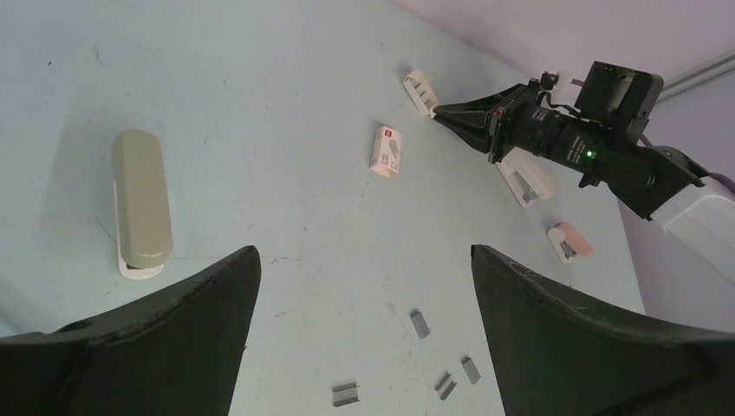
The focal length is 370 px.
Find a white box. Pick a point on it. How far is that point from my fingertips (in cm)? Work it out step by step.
Where the fingertips would meet: pixel (365, 253), depth ≈ 14.9 cm
White box: pixel (389, 139), depth ≈ 44.1 cm
Ahead = object depth − fingertip depth = 44.1 − 14.9 = 29.2 cm
Right of the fingertips ≈ 2.5 cm
Down from the fingertips ≈ -10.1 cm
Total distance = √(ahead² + right² + down²) = √(29.2² + 2.5² + (-10.1)²) = 31.0 cm
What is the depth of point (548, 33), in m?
0.617
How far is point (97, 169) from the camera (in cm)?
28.6
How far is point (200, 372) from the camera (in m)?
0.096
